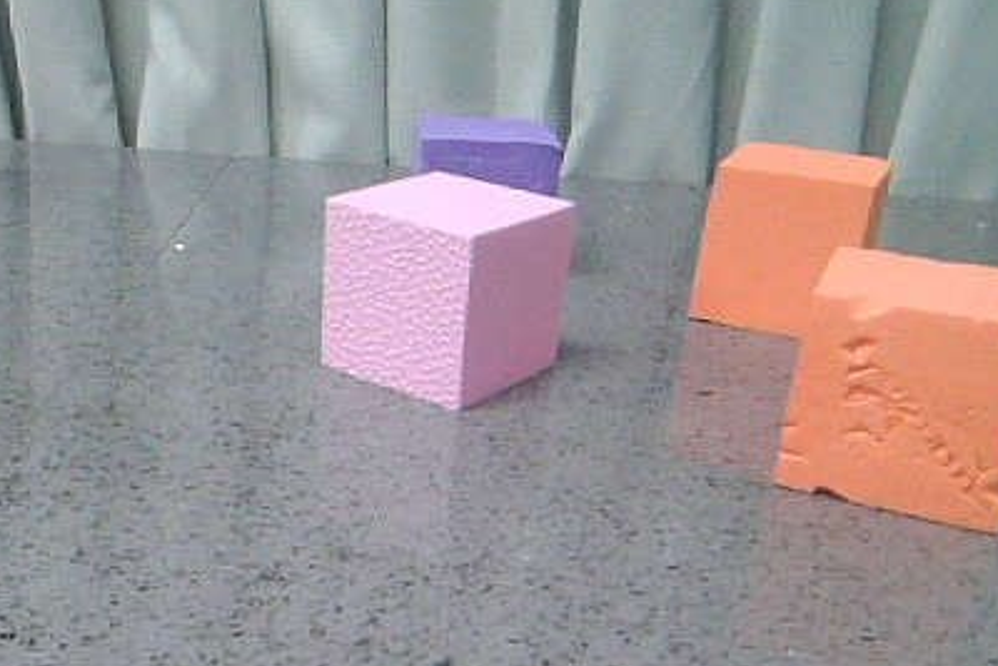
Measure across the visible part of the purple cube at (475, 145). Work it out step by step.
Physical size ≈ 5.9 cm
Edge pixels: (420, 134), (559, 162)
Apparent size = √((559 − 420)² + (162 − 134)²) = 142 px
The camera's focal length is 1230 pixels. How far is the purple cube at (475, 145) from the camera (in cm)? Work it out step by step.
Depth = focal length × physical size ÷ apparent size = 1230 × 5.9 ÷ 142 = 51.1 cm
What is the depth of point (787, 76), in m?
0.690
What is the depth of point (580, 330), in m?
0.482
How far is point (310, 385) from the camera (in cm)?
41.8
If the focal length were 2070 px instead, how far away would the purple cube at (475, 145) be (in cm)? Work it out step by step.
Depth = focal length × physical size ÷ apparent size = 2070 × 5.9 ÷ 142 = 86.0 cm
